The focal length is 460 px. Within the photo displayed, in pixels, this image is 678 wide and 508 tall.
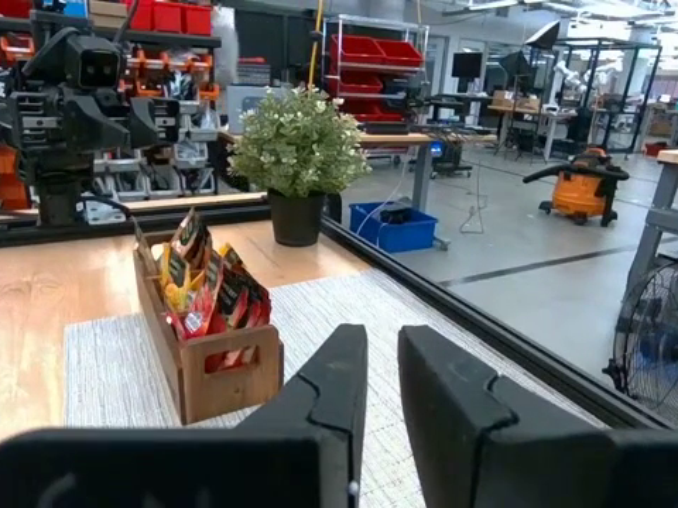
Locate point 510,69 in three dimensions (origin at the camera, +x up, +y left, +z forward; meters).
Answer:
(2.036, -1.894, 5.056)

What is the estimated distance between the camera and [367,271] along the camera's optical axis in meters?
0.603

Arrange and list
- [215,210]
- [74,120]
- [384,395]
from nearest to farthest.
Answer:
1. [384,395]
2. [74,120]
3. [215,210]

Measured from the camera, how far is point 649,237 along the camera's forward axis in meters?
2.400

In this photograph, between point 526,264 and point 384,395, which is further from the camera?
point 526,264

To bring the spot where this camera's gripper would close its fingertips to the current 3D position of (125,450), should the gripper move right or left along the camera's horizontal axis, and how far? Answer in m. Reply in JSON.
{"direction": "left", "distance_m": 0.027}

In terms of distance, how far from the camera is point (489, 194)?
4.785 m

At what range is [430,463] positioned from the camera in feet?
0.268

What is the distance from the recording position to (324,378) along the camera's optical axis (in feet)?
0.241

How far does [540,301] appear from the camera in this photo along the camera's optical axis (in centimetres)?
251.0

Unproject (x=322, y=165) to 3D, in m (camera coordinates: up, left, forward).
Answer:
(0.112, 0.021, 0.584)

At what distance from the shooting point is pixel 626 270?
117.87 inches

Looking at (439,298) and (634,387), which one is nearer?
(439,298)

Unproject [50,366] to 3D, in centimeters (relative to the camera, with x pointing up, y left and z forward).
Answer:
(-9.4, 24.1, 37.7)

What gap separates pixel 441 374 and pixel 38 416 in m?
0.352

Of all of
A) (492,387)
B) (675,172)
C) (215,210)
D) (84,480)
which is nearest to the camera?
(84,480)

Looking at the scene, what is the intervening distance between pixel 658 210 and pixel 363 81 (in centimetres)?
321.0

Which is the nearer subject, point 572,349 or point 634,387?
point 634,387

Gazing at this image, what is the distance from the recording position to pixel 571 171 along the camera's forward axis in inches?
150.55

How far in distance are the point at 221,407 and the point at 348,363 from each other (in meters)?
0.282

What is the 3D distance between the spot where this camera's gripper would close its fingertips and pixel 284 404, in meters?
0.047

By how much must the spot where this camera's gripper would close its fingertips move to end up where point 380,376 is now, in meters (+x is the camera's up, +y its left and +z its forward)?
(-0.085, -0.025, 0.282)

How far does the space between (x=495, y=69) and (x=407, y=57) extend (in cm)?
111.2

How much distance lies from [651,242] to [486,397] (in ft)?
9.335

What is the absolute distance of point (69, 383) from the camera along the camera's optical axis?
35.8 centimetres

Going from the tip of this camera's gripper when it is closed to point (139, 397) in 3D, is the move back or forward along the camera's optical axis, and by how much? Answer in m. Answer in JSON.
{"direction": "forward", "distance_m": 0.238}

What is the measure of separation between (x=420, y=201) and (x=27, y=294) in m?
3.118
